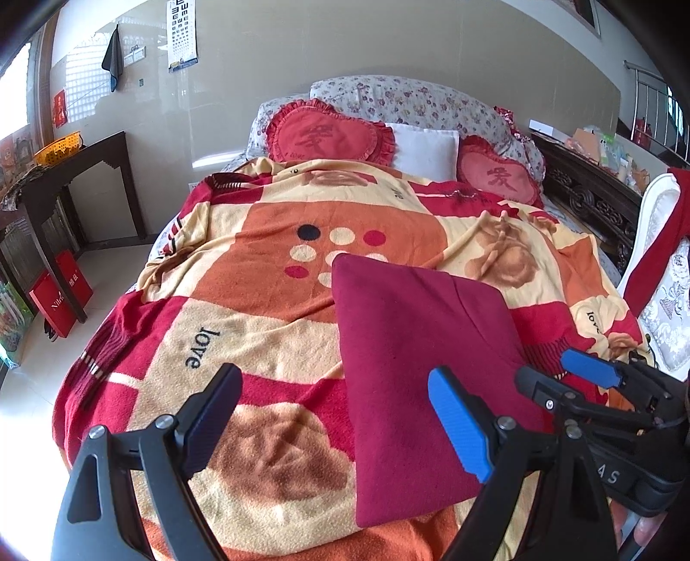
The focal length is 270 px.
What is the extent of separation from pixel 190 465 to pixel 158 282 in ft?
1.16

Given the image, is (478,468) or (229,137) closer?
(478,468)

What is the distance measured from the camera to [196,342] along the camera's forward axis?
26.2 centimetres

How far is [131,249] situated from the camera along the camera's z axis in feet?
4.62

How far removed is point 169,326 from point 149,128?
5.063ft

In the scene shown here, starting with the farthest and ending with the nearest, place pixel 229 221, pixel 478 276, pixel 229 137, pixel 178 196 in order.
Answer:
pixel 178 196
pixel 229 137
pixel 229 221
pixel 478 276

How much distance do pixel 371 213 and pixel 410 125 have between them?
0.69 metres

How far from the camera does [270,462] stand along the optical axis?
188 mm

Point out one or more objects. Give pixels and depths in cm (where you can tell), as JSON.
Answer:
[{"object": "dark wooden table", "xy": [64, 181]}, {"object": "folded dark red garment", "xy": [414, 345], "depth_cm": 22.1}, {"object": "white pillow", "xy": [424, 149], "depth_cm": 77.9}, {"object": "white chair", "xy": [670, 310]}]

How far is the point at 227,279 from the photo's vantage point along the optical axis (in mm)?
326

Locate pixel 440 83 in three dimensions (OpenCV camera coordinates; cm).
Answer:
(52.7, -103.6, 90.5)

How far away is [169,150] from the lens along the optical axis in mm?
1150

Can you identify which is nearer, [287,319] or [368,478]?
[368,478]

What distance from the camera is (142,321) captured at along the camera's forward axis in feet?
0.87

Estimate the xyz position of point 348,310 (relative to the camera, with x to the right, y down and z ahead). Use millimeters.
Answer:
(15, 15, 255)

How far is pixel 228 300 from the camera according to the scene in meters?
0.31

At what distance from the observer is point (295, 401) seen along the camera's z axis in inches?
9.13

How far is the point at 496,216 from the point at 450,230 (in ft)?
0.54
